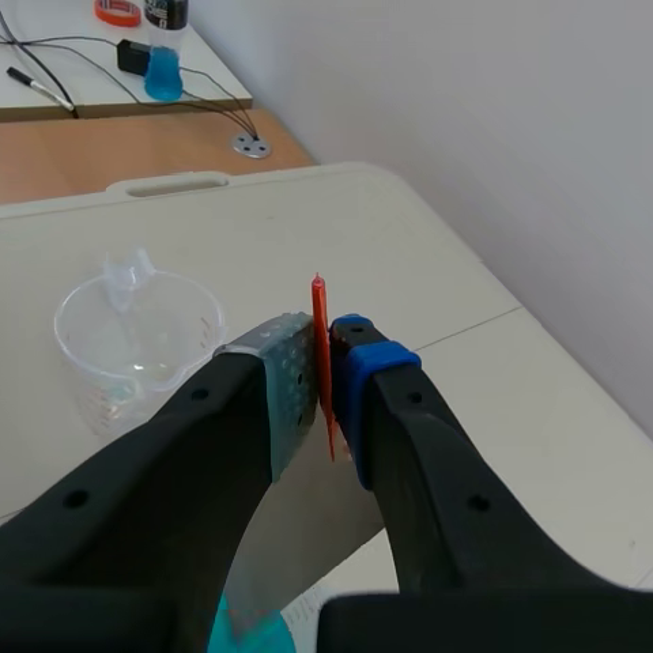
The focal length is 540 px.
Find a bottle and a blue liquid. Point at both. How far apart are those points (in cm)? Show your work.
Bottle: pixel (166, 30), depth ~ 90.9 cm
Blue liquid: pixel (163, 82), depth ~ 98.0 cm
Offset in the image plane ~ 6.6 cm
Depth offset = 98.0 - 90.9 = 7.1 cm
Straight-line distance = sqrt(offset in the image plane**2 + depth offset**2) = sqrt(6.6**2 + 7.1**2) = 9.7 cm
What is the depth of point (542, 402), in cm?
50.5
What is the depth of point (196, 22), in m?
1.20
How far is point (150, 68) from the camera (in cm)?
97.4
